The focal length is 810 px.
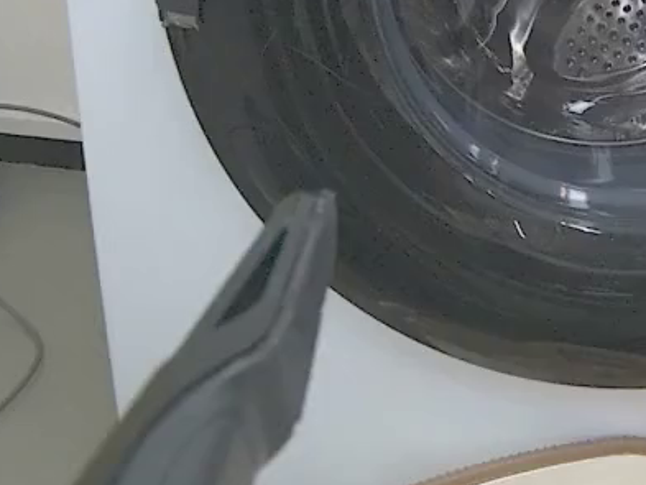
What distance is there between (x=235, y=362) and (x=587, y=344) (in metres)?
0.437

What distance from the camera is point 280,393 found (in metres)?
0.091

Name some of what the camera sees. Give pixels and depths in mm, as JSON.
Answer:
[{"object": "door", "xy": [252, 5], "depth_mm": 410}]

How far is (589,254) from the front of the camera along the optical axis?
0.472 metres

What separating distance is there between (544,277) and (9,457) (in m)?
0.530

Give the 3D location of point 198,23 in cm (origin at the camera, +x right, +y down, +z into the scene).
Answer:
(-6.1, -10.8, 41.1)

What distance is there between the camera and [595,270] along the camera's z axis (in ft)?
1.539

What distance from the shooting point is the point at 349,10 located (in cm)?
43.3

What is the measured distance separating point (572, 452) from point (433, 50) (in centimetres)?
30.5

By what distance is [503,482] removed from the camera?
21.89 inches

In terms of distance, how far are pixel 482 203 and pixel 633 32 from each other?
139 millimetres

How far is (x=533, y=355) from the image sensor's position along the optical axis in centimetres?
49.7

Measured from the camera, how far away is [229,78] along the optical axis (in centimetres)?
42.8

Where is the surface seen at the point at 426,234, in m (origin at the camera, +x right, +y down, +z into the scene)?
(0.060, -0.004, 0.469)

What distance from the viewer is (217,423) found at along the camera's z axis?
82mm
